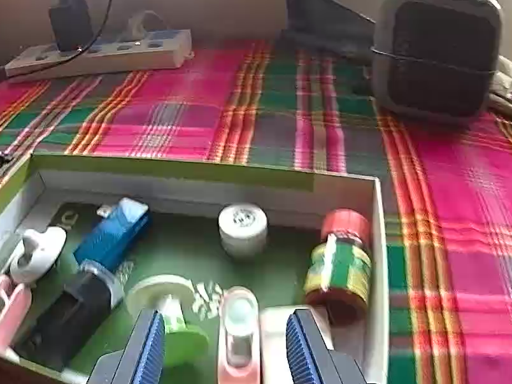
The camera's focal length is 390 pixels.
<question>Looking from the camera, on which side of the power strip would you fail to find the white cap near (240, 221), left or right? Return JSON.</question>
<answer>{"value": "left"}</answer>
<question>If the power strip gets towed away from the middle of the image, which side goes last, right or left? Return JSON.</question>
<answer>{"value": "right"}</answer>
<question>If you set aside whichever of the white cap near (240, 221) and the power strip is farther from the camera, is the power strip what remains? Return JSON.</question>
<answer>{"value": "no"}</answer>
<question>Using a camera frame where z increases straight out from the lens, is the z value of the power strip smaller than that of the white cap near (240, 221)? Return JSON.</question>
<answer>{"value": "no"}</answer>
